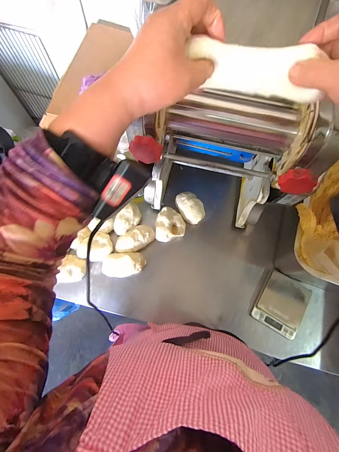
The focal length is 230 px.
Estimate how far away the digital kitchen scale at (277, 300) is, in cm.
53.2
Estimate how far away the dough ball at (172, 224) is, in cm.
59.2
